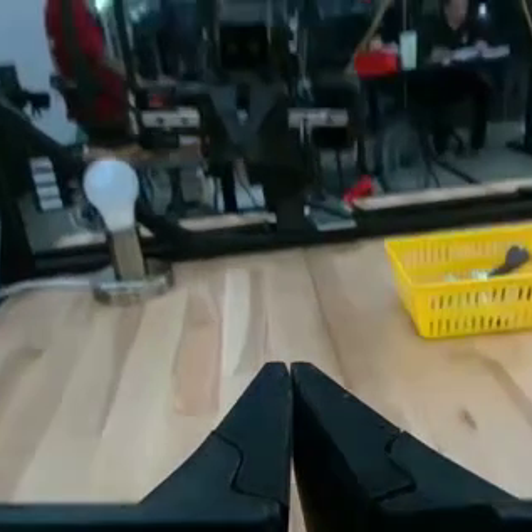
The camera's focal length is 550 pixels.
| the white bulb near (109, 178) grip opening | 2in |
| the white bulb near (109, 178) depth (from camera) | 23in |
